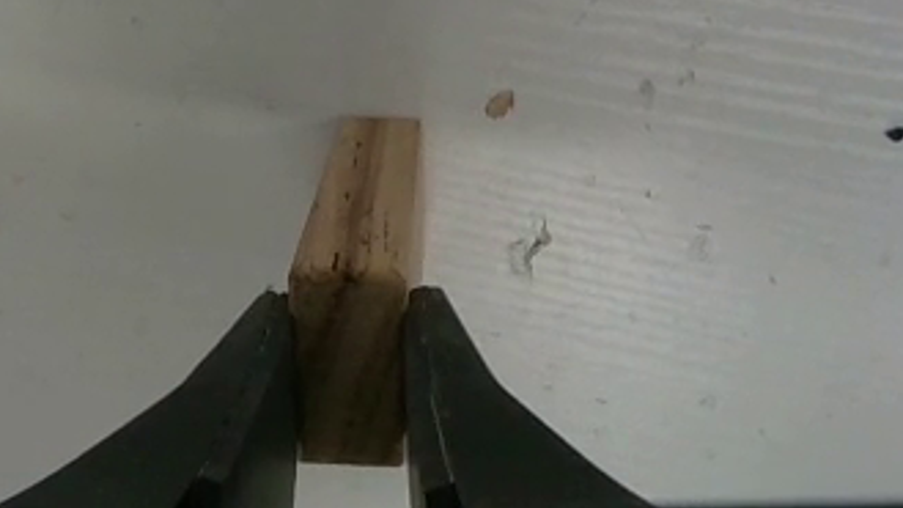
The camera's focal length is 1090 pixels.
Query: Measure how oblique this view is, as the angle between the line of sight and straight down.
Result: 26°.
